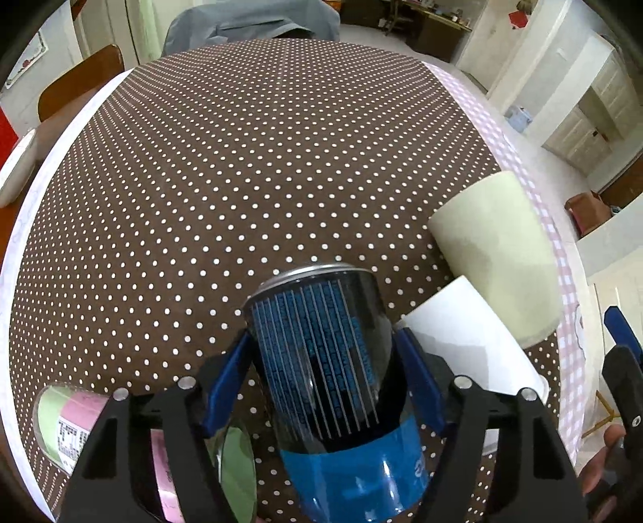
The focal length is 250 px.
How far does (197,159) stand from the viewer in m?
0.17

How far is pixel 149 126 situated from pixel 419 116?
0.31 metres

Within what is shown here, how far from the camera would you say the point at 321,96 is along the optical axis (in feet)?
0.74

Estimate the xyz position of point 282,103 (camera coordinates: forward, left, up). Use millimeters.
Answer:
(213, 42, 171)

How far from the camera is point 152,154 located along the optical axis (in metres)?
0.17

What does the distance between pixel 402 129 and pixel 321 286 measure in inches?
8.43

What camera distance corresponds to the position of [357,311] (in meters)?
0.09

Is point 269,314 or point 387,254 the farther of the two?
point 387,254

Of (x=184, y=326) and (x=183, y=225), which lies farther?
(x=183, y=225)

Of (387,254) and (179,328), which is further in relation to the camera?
(387,254)

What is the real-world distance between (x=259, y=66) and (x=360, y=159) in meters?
0.23

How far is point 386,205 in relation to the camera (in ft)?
0.58

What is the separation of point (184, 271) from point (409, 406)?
0.481 feet

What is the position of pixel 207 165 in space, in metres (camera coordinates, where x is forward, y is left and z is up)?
(0.173, 0.093, 0.084)

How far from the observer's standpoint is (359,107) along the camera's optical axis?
8.84 inches

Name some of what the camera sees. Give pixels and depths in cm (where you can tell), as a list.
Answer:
- blue band (355, 472)
- brown polka-dot cloth (240, 181): 17.1 cm

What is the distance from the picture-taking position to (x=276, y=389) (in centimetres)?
8.7

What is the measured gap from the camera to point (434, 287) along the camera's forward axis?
0.519 feet
